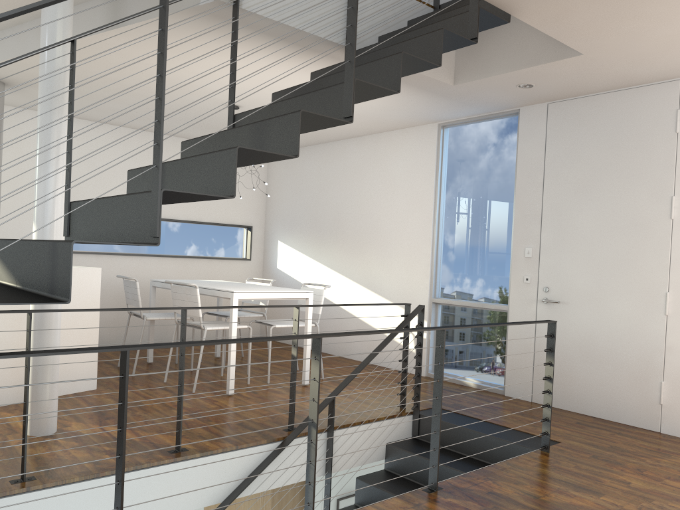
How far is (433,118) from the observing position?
194 inches

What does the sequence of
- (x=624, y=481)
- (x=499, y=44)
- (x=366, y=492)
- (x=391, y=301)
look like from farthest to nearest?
(x=391, y=301) → (x=499, y=44) → (x=366, y=492) → (x=624, y=481)

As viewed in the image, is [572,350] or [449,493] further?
[572,350]

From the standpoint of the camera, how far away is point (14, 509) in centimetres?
235

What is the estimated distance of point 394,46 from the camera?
8.99 ft

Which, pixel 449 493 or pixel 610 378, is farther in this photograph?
pixel 610 378

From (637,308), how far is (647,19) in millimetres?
1791

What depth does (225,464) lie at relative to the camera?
2.98 metres

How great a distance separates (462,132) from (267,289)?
2.12 meters

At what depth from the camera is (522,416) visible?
12.8 feet

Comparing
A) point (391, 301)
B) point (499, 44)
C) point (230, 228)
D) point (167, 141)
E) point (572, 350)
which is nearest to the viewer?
point (499, 44)

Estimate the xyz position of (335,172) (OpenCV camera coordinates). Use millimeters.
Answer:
(-51, -1014, 6084)

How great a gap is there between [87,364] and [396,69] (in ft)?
9.60

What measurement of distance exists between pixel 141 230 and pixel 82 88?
328 centimetres

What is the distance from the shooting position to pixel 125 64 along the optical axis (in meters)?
3.88

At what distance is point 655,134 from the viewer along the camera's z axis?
372cm

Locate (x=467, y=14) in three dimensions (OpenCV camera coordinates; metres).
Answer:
(0.59, -1.18, 2.73)

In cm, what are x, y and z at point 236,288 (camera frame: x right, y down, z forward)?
(-76, 13, 435)

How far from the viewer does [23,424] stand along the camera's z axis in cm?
245

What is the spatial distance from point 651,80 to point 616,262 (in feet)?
3.83

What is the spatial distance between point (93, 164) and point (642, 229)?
4.81m

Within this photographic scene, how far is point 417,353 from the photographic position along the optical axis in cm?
386

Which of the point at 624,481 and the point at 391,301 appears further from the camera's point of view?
the point at 391,301
